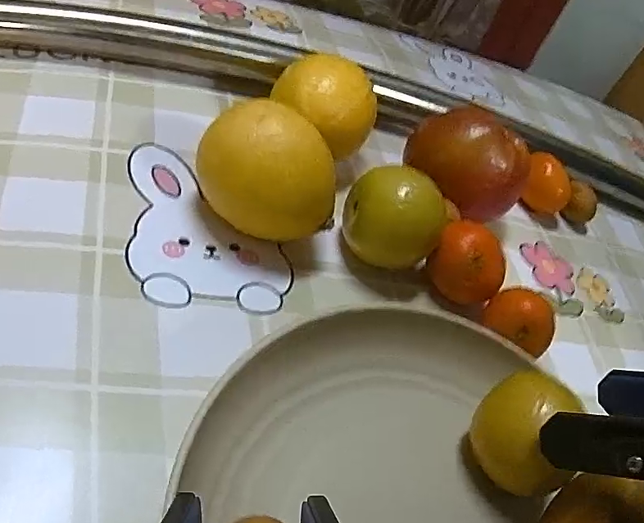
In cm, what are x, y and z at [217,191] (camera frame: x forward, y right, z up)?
(24.4, -4.1, 2.9)

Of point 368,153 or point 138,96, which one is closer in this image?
point 138,96

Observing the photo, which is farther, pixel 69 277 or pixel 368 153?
pixel 368 153

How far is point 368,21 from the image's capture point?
71.7 cm

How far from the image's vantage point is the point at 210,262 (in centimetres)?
25.2

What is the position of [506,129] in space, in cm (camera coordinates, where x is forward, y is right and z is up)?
(32.0, 10.1, 7.4)

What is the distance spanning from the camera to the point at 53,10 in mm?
293

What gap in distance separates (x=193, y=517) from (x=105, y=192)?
0.558 feet

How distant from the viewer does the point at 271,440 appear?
0.657ft

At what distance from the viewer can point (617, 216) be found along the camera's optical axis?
1.471 ft

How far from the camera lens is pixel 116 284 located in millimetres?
226

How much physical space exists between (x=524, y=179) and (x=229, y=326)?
7.34 inches

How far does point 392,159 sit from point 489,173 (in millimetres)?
70

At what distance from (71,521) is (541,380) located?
0.174 m

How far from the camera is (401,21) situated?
2.401 feet

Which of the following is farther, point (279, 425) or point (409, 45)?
point (409, 45)

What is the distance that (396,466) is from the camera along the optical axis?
0.217m

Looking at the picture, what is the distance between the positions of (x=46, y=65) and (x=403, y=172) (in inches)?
7.73

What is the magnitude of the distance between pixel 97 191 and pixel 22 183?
0.033 metres

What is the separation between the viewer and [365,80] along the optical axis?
30.5 centimetres

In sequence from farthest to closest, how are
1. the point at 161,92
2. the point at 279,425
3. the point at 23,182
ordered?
the point at 161,92 > the point at 23,182 > the point at 279,425

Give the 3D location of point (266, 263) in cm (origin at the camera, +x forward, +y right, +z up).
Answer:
(26.3, -2.4, -0.1)

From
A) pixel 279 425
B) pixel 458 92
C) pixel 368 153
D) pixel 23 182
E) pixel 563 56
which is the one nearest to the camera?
pixel 279 425
